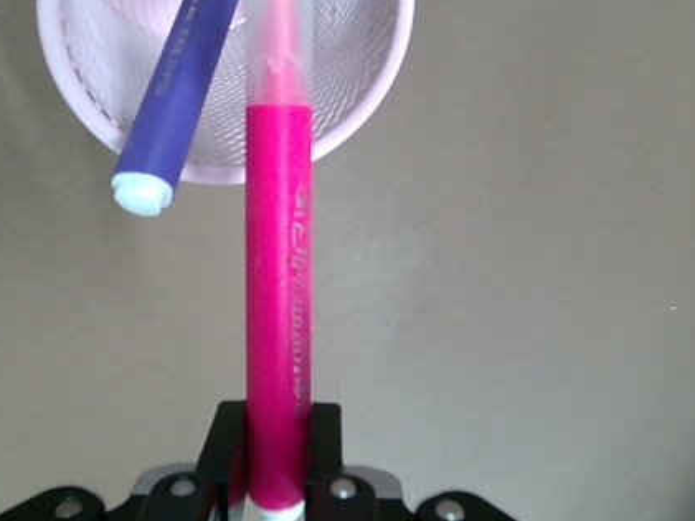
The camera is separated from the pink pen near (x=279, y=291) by one hundred thirty-seven millimetres.
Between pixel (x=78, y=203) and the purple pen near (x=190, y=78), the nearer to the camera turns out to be the purple pen near (x=190, y=78).
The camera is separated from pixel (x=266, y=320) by one hundred thirty-eight millimetres.
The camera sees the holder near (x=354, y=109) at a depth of one hundred seventy-eight millimetres.
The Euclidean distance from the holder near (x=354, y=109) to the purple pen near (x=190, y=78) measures forty-six millimetres.
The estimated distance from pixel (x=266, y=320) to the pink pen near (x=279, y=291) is seven millimetres.
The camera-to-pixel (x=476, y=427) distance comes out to five hundred twenty-one millimetres.
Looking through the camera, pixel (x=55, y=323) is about three hundred fifteen millimetres away.
